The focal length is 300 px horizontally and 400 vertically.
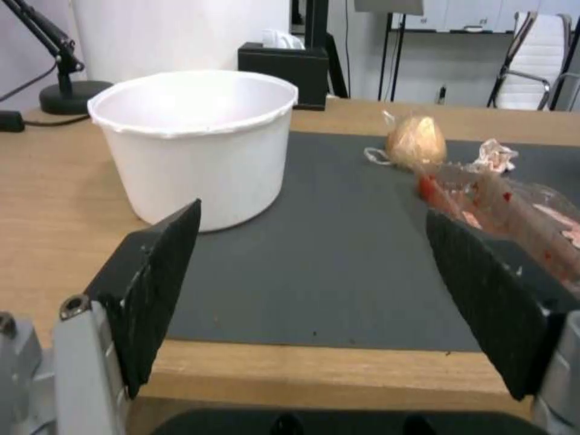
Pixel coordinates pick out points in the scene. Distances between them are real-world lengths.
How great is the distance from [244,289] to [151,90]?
277 millimetres

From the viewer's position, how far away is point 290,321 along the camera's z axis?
0.228 m

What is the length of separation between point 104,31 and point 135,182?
0.655 meters

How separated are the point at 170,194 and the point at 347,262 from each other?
0.578ft

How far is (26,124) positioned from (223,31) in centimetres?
44.1

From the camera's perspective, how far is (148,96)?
398mm

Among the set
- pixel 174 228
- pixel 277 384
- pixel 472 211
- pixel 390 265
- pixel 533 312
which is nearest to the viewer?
pixel 533 312

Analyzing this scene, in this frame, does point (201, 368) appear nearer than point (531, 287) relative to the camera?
No

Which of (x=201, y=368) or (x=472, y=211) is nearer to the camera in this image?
(x=201, y=368)

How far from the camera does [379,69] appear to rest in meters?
2.835

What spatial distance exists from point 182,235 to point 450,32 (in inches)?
122.60

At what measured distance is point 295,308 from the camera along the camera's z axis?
239 millimetres

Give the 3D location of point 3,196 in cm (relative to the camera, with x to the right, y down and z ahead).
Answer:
(-34.6, -1.9, 35.1)

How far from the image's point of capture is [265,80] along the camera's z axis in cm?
41.4

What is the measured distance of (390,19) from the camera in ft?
8.274

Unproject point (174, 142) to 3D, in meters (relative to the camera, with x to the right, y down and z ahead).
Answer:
(-0.098, -0.049, 0.250)

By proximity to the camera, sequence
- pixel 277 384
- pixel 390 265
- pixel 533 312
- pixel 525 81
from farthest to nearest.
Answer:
pixel 525 81 > pixel 390 265 > pixel 277 384 > pixel 533 312

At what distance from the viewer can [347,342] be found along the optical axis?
21.6 cm

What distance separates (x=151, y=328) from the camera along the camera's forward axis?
0.088 meters

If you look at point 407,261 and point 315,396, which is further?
point 407,261

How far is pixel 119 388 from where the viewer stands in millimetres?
75

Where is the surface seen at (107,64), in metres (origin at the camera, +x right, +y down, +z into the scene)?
(-0.484, -0.307, 0.773)

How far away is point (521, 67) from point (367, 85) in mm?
1218
